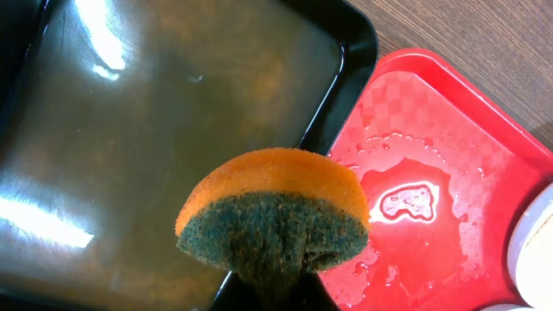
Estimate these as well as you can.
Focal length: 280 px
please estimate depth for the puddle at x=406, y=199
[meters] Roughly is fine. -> ~0.25 m
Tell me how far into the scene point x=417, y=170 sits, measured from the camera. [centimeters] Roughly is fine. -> ~24 cm
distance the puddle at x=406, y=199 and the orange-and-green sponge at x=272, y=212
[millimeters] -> ~212 mm
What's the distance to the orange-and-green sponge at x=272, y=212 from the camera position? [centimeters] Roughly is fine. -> ~7 cm
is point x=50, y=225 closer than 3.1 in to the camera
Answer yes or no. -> No
